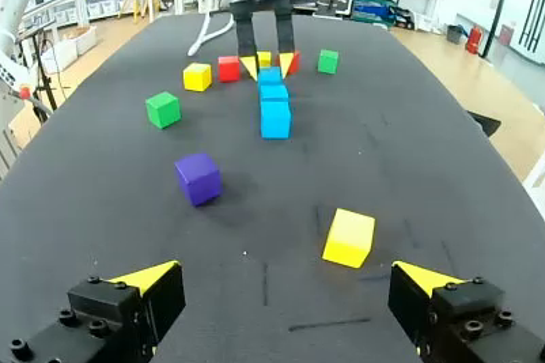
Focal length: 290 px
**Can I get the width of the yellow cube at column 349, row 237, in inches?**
1.2 inches wide.

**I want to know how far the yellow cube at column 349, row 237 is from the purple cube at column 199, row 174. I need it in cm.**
Just about 12.7 centimetres.

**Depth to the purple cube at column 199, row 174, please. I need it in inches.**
Maybe 8.8 inches.

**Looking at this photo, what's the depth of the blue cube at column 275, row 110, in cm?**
The blue cube at column 275, row 110 sits about 30.5 centimetres away.

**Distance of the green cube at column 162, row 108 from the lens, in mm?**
Close to 297 millimetres.

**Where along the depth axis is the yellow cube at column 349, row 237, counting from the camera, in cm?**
19.4 centimetres, roughly.

